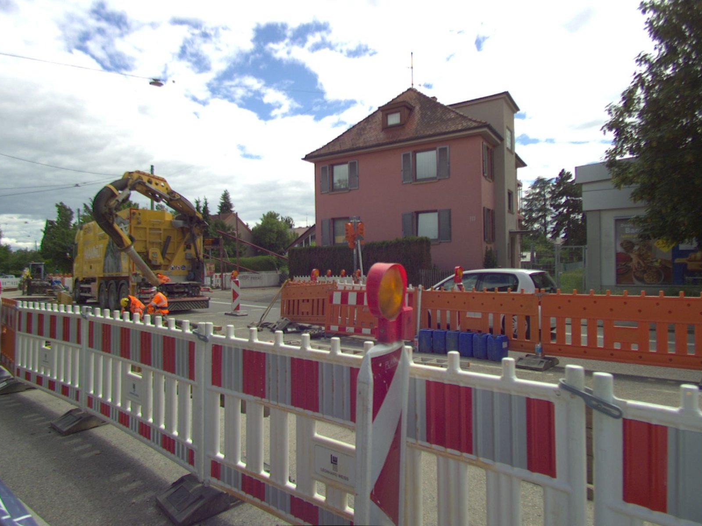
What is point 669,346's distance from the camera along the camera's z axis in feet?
19.2

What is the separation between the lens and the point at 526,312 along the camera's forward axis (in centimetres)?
689

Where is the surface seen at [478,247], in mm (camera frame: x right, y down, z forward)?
(5667, -685, 19750)

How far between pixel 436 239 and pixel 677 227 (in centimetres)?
1042

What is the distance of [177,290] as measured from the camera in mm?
14796

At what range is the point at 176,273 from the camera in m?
15.7

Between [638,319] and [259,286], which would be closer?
[638,319]

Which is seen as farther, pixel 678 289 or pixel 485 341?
pixel 678 289

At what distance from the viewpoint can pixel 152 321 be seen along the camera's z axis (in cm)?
1173

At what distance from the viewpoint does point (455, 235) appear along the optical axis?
20292mm

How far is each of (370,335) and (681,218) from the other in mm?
8811

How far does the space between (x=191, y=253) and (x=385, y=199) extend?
33.2 feet

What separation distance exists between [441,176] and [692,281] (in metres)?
10.1

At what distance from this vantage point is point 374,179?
73.2ft

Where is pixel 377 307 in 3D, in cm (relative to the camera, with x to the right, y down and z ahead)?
(53, 85, 861)

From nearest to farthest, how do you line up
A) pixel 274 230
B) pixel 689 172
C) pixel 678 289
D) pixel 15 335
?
pixel 15 335, pixel 689 172, pixel 678 289, pixel 274 230

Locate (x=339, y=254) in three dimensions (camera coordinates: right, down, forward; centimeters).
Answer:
(-56, -40, 2069)

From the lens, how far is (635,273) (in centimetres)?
1654

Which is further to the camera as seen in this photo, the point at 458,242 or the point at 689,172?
the point at 458,242

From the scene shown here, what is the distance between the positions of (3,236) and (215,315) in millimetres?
74731

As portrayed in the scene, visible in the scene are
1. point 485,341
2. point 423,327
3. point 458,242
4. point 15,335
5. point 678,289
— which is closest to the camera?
point 15,335

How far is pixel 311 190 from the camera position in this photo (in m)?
24.1

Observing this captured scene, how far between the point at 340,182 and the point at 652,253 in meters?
14.3
